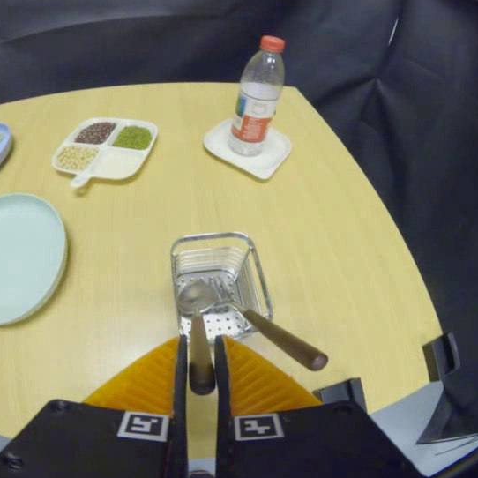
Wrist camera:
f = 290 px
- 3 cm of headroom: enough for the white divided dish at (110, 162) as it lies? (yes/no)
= yes
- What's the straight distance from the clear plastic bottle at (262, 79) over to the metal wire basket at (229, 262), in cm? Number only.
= 28.8
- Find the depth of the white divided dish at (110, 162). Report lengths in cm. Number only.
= 42.8
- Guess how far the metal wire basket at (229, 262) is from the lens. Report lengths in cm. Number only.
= 31.0
